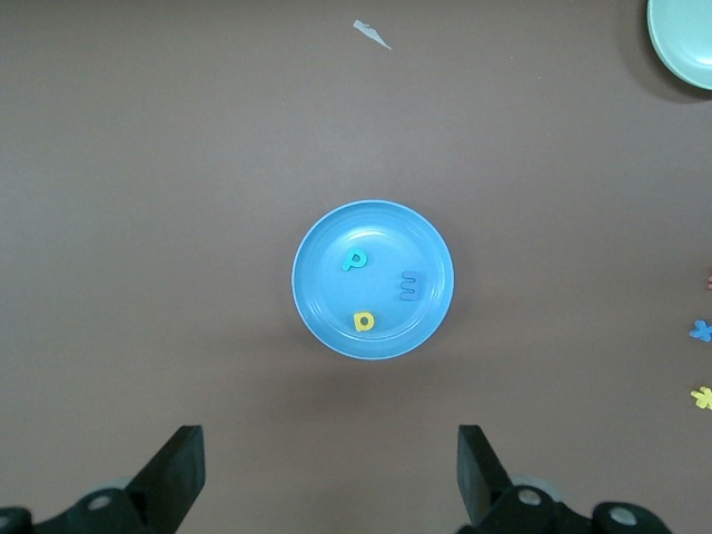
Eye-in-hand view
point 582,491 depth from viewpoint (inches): 23.1
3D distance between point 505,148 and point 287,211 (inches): 11.2
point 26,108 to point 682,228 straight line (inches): 33.0
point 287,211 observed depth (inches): 21.4
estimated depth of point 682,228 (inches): 21.7
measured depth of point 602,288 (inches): 22.0
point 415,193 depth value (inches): 21.3
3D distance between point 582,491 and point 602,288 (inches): 11.1
